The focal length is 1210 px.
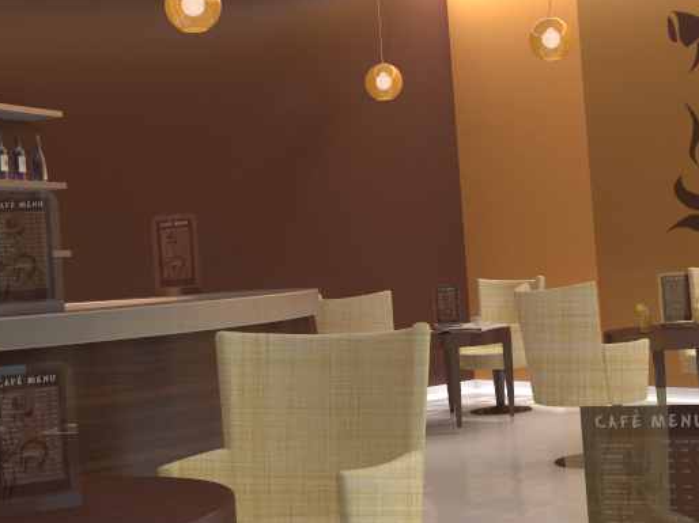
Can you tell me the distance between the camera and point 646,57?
9.11 m

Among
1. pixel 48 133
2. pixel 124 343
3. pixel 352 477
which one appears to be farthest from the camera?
pixel 48 133

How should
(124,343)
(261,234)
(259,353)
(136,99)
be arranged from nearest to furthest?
(259,353)
(124,343)
(136,99)
(261,234)

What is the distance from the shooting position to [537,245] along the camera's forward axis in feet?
33.1

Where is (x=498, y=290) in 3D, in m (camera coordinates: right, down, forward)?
(1.19, 0.23, 9.60)

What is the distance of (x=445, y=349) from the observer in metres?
8.99

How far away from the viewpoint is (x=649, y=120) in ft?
29.9

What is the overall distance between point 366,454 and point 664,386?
4477mm

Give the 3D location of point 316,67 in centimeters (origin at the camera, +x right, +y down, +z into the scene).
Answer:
(-27, -159, 982)

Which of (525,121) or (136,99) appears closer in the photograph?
(136,99)

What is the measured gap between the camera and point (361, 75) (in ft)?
33.3

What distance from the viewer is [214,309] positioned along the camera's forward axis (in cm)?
422

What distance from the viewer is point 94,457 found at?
3948 mm

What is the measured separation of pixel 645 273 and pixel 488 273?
172cm

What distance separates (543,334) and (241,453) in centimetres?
324

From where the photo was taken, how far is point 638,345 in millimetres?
6448

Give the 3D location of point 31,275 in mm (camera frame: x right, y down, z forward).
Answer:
(-1060, 45, 4075)

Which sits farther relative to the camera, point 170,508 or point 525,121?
point 525,121

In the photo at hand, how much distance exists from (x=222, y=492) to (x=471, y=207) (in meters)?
8.07

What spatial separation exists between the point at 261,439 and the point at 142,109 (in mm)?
5311

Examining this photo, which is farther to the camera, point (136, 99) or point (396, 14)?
point (396, 14)

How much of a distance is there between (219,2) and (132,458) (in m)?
3.11

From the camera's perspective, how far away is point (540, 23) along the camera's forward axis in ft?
26.4
